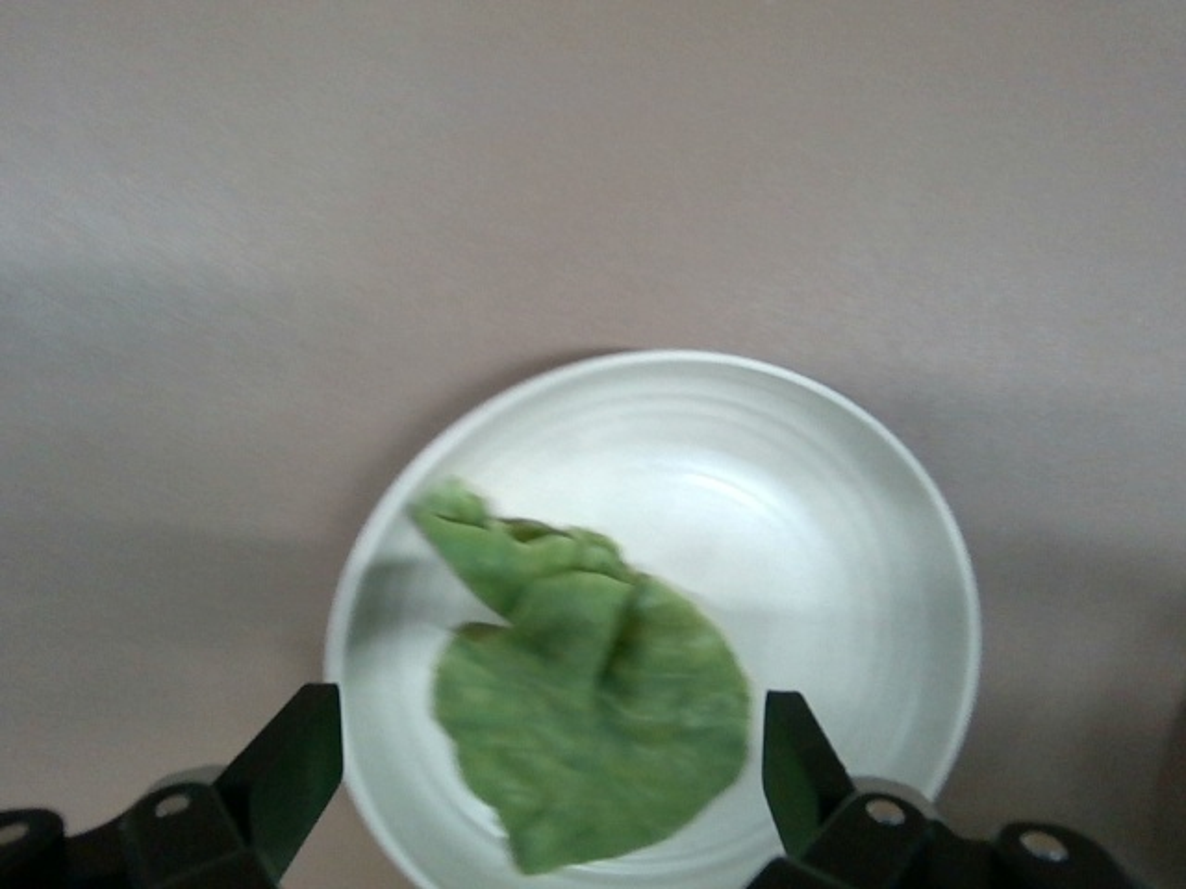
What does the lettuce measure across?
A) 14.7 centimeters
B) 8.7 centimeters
B
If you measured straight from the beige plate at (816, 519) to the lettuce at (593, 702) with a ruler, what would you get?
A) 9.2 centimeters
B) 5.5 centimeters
A
